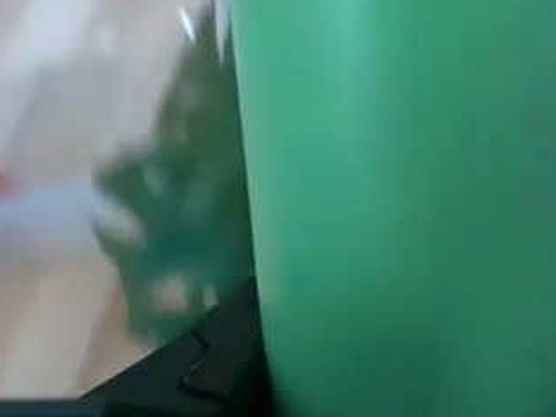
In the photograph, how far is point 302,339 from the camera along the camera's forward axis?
0.230 feet

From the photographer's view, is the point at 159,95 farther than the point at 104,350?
Yes

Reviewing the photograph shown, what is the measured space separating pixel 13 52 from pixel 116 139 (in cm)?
10.7

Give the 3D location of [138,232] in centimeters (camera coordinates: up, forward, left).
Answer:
(-0.9, 22.2, 5.0)

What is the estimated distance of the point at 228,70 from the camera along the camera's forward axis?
240mm

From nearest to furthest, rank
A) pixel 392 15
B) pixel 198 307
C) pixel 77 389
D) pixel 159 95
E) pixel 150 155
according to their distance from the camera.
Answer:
pixel 392 15 → pixel 198 307 → pixel 150 155 → pixel 77 389 → pixel 159 95

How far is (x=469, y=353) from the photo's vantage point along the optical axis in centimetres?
6.3

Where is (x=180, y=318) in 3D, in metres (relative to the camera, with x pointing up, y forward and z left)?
(-0.037, 0.206, 0.032)

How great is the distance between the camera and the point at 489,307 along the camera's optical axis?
0.061m

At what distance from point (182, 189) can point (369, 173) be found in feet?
0.512

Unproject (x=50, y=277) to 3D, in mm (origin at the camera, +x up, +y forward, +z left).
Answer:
(-44, 404, 147)

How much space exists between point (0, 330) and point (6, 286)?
0.092ft

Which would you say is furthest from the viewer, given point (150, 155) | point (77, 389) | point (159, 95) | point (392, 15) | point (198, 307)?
point (159, 95)

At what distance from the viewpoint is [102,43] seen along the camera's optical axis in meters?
0.453

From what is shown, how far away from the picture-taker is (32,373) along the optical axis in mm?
387

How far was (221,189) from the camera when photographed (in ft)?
0.616

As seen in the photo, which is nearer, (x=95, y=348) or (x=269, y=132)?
(x=269, y=132)

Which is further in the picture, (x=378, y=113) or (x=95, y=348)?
(x=95, y=348)

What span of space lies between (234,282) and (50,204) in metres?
0.265

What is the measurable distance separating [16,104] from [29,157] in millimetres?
44

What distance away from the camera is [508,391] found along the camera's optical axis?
0.215 ft

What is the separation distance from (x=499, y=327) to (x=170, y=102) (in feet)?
0.723

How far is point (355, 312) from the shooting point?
64mm
